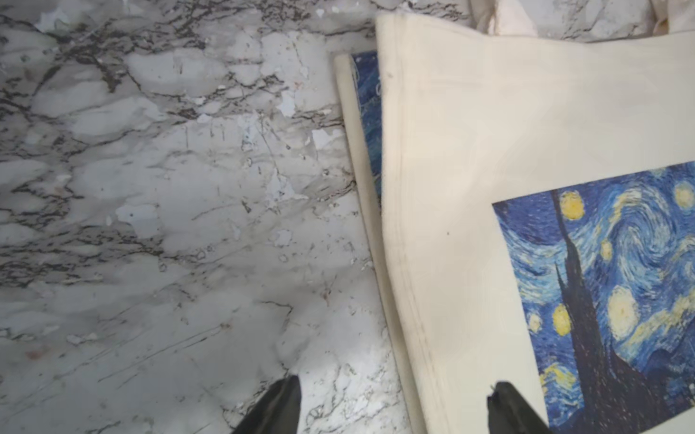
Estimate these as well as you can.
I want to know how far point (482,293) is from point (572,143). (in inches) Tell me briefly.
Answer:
Roughly 4 inches.
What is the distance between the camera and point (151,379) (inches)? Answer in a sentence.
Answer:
The depth is 6 inches.
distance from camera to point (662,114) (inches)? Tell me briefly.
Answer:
About 8 inches.
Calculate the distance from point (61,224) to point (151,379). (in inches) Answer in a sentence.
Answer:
It comes to 3 inches.
